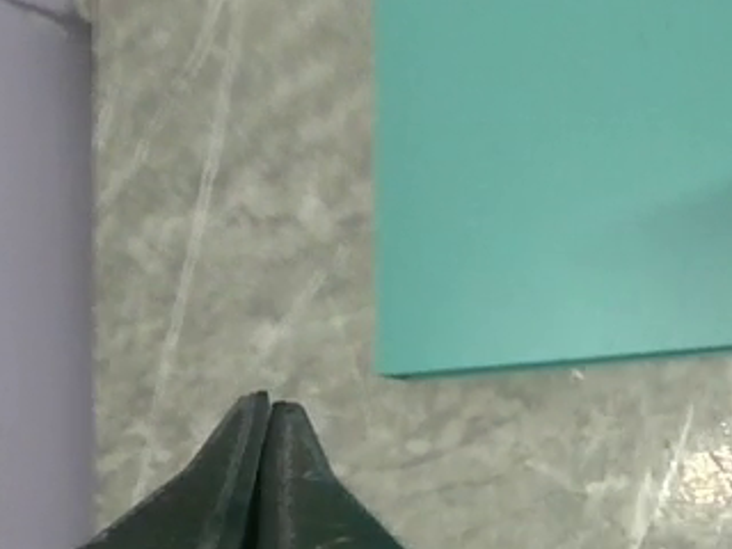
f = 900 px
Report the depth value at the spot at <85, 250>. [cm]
50.0 cm
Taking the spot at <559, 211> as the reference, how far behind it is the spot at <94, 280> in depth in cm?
18.0 cm
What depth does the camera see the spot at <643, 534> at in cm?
24.9 cm
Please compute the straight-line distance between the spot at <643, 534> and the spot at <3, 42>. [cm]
43.3 cm
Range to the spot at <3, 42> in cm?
50.4 cm
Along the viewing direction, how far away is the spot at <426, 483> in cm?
29.9 cm
